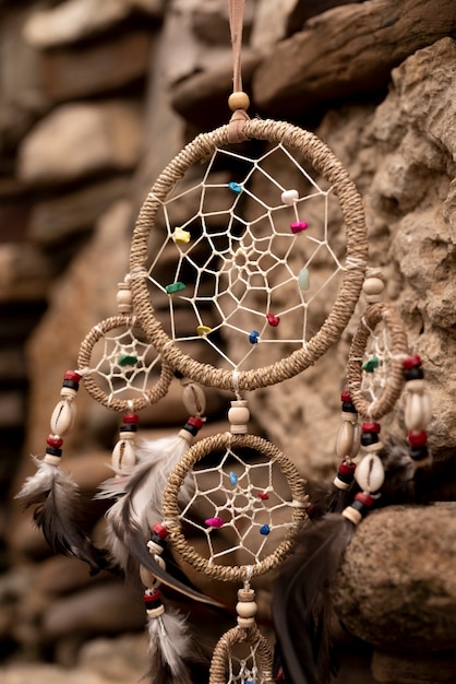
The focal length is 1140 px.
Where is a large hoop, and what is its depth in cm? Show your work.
Pixel: (348, 279)
Edges: (208, 384), (298, 128)
Size in the image = √((298 − 208)² + (384 − 128)²) = 271 px
Physical size ≈ 12.3 cm
Depth = focal length × physical size ÷ size in the image = 1140 × 12.3 ÷ 271 = 51.7 cm
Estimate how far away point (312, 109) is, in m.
0.64
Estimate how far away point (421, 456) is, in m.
0.47
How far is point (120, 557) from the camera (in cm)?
55.3
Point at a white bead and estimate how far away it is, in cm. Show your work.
Pixel: (345, 438)
Edges: (342, 458), (348, 421)
Size in the image = √((348 − 342)² + (458 − 421)²) = 37 px
Physical size ≈ 1.7 cm
Depth = focal length × physical size ÷ size in the image = 1140 × 1.7 ÷ 37 = 52.4 cm
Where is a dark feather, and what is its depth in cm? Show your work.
Pixel: (309, 599)
Edges: (291, 682), (328, 514)
Size in the image = √((328 − 291)² + (682 − 514)²) = 172 px
Physical size ≈ 7.3 cm
Depth = focal length × physical size ÷ size in the image = 1140 × 7.3 ÷ 172 = 48.4 cm
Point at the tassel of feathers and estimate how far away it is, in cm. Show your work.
Pixel: (142, 496)
Edges: (115, 558), (181, 431)
Size in the image = √((181 − 115)² + (558 − 431)²) = 143 px
Physical size ≈ 6.9 cm
Depth = focal length × physical size ÷ size in the image = 1140 × 6.9 ÷ 143 = 55.0 cm
